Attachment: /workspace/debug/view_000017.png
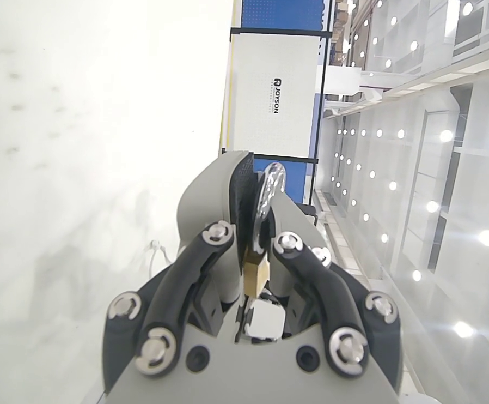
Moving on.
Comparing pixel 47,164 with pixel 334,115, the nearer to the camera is pixel 47,164.
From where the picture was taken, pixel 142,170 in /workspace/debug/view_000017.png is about 30.1 cm away.
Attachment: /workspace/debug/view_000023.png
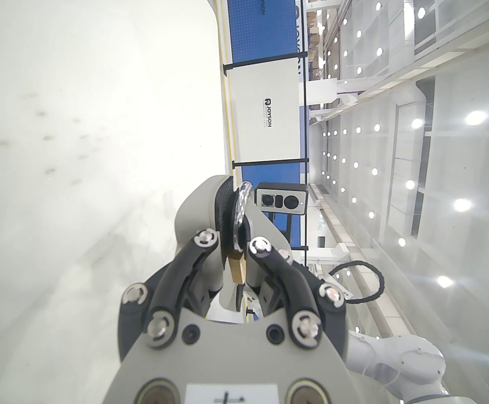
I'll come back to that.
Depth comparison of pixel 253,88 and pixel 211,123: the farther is pixel 253,88.
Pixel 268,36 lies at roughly 248.2 cm from the camera.
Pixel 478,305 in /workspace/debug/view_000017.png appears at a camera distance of 508.9 cm.
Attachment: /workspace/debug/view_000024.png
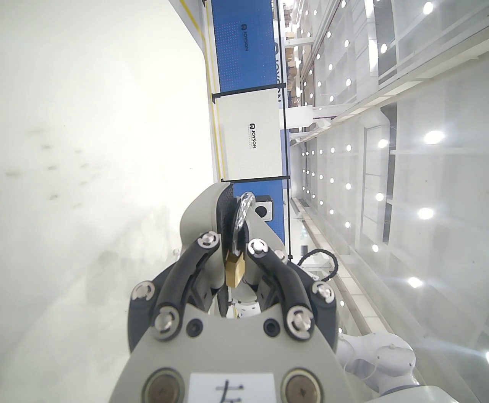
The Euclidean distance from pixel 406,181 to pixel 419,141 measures 113.7 cm.
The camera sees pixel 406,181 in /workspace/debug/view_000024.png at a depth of 510.4 cm.
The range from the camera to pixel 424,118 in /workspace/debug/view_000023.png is 525.0 cm.
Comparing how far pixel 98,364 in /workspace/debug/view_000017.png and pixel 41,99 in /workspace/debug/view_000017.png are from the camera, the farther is pixel 98,364 in /workspace/debug/view_000017.png.
